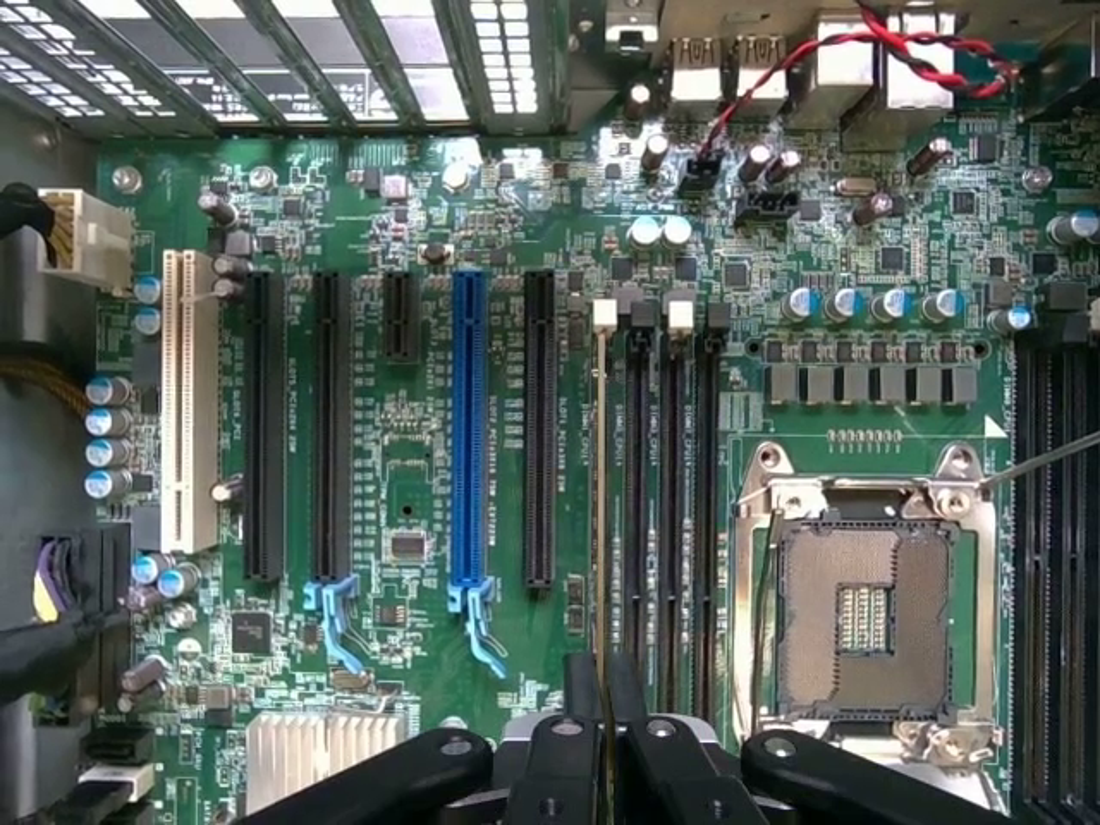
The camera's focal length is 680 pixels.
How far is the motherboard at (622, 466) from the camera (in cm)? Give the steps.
Actual span ≈ 27.2 cm
Edges: (89, 479), (1010, 457)
Span in pixels = √((1010 - 89)² + (479 - 457)²) = 921 px
Depth = focal length × actual span / span in pixels = 680 × 27.2 / 921 = 20.1 cm
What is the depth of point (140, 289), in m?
0.198
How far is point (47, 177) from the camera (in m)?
0.195
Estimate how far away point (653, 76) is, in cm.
19.8
